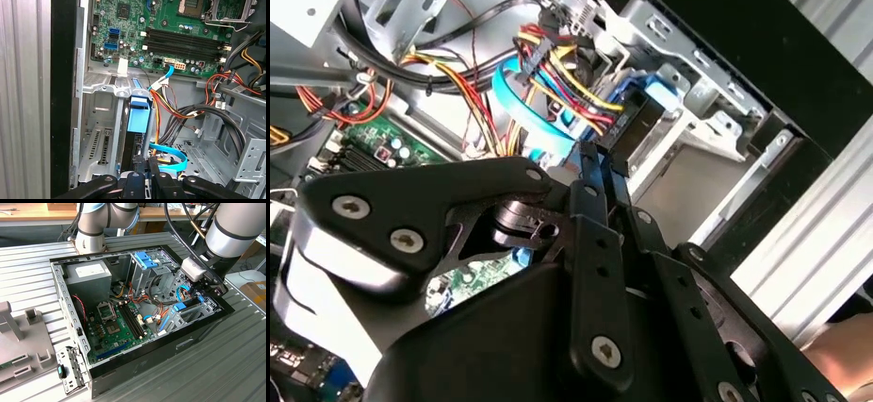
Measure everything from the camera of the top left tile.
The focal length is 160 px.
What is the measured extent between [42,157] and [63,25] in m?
0.328

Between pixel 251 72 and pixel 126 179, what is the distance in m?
0.344

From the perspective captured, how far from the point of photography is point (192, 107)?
11.14 inches

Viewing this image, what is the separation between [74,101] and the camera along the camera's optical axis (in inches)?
6.09

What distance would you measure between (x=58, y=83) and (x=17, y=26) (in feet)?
0.735

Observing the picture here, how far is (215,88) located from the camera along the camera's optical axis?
12.04 inches

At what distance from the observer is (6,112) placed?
32.4cm

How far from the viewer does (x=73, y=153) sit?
6.74 inches

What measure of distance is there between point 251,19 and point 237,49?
0.164ft

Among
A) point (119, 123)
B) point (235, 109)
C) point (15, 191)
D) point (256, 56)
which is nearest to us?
point (119, 123)

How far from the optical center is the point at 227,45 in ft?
0.943

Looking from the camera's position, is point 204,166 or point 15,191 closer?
point 204,166

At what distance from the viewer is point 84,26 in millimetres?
137

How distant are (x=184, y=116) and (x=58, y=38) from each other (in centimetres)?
22.0

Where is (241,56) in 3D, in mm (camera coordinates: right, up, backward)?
(188, 79, -283)

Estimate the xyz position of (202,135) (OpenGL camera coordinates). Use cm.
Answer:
(13.1, -6.3, -30.6)

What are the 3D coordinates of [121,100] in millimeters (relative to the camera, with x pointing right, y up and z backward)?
(-12, 2, -172)

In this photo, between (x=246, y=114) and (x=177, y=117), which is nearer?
(x=246, y=114)

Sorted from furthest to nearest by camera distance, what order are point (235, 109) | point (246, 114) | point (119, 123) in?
point (235, 109), point (246, 114), point (119, 123)

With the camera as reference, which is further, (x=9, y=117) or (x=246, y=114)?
(x=9, y=117)

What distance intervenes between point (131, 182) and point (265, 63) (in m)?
0.363

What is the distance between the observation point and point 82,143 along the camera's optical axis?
28.1cm

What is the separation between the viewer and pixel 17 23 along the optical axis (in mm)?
280
